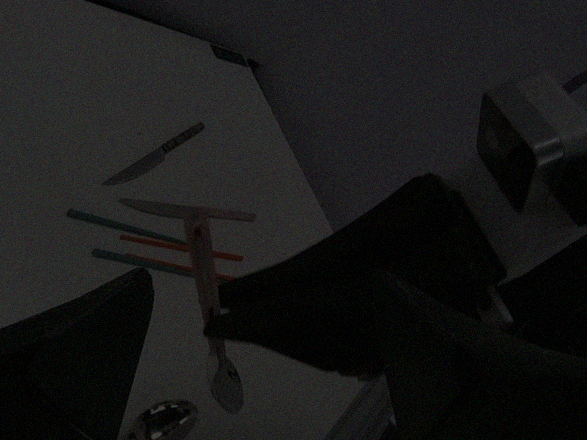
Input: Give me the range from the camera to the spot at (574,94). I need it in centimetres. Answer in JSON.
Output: {"value_cm": 66.3}
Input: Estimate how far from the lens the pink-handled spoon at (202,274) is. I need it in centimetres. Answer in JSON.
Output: {"value_cm": 16.2}
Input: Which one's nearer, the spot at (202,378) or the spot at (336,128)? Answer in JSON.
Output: {"value": "spot at (202,378)"}
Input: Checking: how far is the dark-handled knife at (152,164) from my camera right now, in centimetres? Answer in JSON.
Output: {"value_cm": 53.6}
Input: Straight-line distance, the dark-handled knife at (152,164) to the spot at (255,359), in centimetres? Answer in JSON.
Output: {"value_cm": 28.7}
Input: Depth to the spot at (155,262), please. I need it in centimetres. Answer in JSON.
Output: {"value_cm": 47.0}
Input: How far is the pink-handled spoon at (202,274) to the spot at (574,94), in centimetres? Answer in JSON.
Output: {"value_cm": 72.3}
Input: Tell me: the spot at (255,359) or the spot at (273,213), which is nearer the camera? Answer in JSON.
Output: {"value": "spot at (255,359)"}
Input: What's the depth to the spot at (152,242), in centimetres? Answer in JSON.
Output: {"value_cm": 47.7}
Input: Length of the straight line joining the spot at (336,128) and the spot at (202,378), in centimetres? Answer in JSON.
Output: {"value_cm": 60.2}
